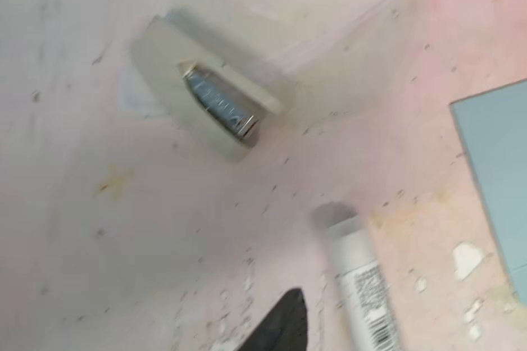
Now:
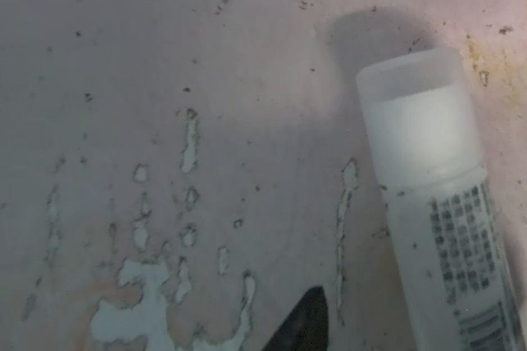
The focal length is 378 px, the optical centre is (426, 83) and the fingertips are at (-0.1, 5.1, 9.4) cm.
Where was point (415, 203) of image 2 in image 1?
[349, 277]
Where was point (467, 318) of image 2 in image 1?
[372, 321]
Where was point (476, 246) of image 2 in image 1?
[374, 291]
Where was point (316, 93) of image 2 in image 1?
[306, 243]
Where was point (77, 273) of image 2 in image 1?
out of view
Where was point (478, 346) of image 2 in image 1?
[377, 332]
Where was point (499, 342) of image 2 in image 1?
[386, 331]
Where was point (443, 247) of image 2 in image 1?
[361, 293]
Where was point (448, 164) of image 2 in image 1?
[363, 260]
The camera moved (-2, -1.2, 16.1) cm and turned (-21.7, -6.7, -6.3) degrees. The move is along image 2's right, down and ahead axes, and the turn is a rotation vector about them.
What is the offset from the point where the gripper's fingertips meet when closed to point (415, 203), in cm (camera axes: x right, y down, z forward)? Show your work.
Match in image 1: (349, 277)
Lens distortion: small, but non-square pixels can throw off triangulation
Estimated depth ≈ 7.9 cm
Right of the camera ≈ -0.2 cm
Down from the camera ≈ 2.3 cm
Offset = (right, down, depth) - fingertips = (-0.2, 2.3, 7.9) - (-0.1, 5.1, 9.4) = (-0.1, -2.8, -1.5) cm
Would closing now pinch that exact spot? no
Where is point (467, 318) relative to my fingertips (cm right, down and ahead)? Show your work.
Match in image 1: (372, 321)
Lens distortion: small, but non-square pixels can throw off triangulation
Estimated depth ≈ 7.8 cm
Right of the camera ≈ 0.9 cm
Down from the camera ≈ 4.5 cm
Offset = (right, down, depth) - fingertips = (0.9, 4.5, 7.8) - (-0.1, 5.1, 9.4) = (1.0, -0.6, -1.6) cm
Would closing now pinch that exact spot? maybe
